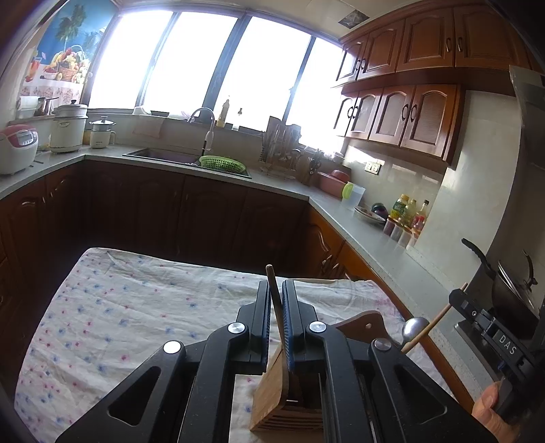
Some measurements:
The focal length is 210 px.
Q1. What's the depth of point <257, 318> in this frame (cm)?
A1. 8.4 cm

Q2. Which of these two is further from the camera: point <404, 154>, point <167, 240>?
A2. point <167, 240>

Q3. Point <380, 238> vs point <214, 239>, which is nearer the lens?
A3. point <380, 238>

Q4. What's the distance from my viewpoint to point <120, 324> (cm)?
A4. 23.1 cm

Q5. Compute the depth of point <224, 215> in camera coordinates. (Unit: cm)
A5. 114.5 cm

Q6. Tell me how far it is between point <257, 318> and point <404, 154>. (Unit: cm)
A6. 124.9 cm

